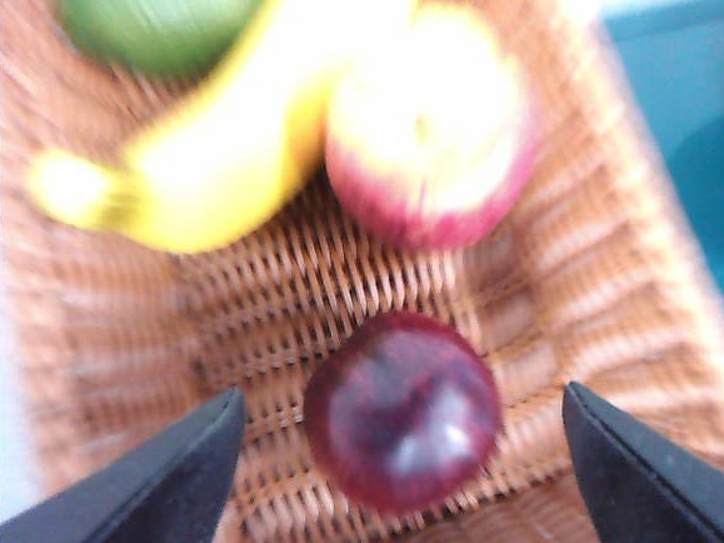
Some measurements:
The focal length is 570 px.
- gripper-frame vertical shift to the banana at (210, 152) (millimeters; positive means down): -42
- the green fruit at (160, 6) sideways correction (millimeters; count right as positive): -84
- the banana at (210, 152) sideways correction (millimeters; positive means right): -61
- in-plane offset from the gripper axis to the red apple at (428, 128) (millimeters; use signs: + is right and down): [6, -50]
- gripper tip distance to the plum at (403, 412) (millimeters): 33
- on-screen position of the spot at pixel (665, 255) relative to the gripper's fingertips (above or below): above
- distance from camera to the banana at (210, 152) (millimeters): 174
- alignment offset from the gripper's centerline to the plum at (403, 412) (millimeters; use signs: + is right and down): [-2, 21]
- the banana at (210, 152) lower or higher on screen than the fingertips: higher
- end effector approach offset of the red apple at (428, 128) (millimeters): 68
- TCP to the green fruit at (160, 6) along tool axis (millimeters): 107
